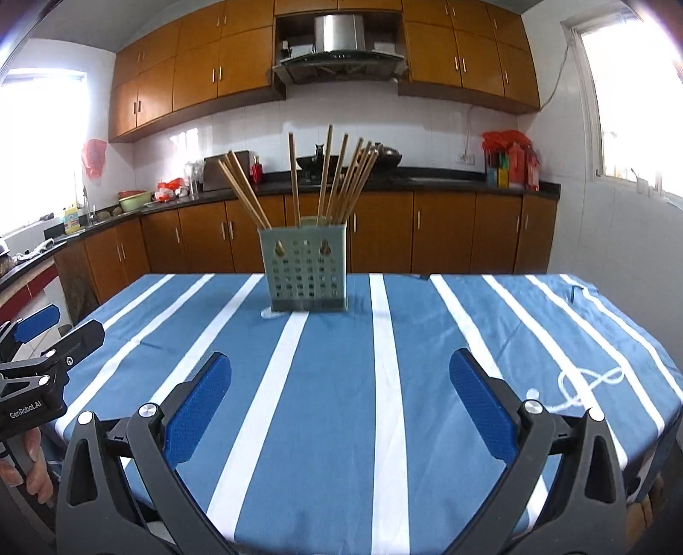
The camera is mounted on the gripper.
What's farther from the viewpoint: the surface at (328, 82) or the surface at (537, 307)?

surface at (328, 82)

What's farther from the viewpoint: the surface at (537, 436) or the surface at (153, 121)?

surface at (153, 121)

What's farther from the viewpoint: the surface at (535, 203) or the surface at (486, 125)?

surface at (486, 125)

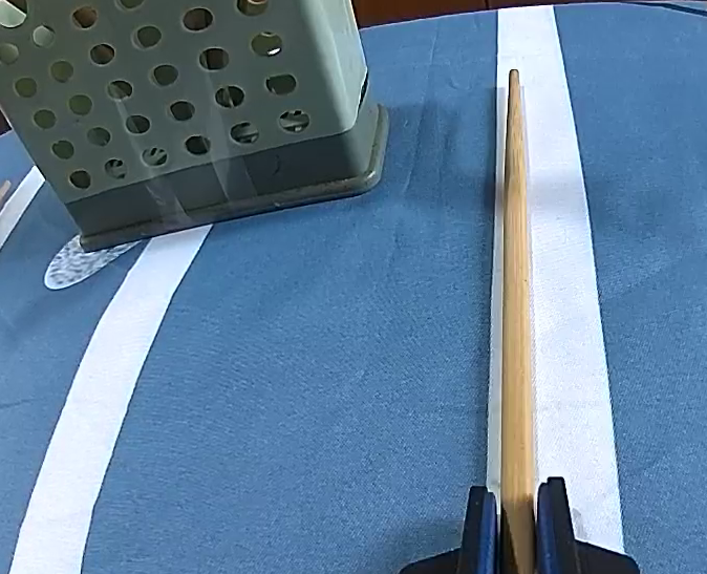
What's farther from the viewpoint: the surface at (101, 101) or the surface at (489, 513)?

surface at (101, 101)

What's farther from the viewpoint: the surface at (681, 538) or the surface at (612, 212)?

surface at (612, 212)

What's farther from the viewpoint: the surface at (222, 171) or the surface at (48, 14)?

surface at (222, 171)

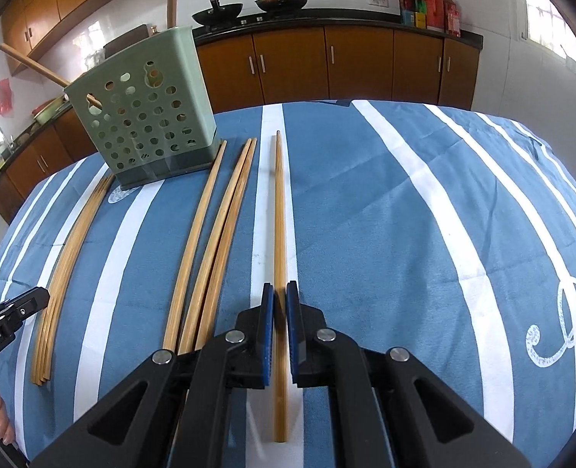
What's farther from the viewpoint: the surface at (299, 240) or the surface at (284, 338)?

surface at (299, 240)

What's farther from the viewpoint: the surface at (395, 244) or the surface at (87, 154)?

surface at (87, 154)

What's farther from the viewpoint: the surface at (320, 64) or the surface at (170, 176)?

surface at (320, 64)

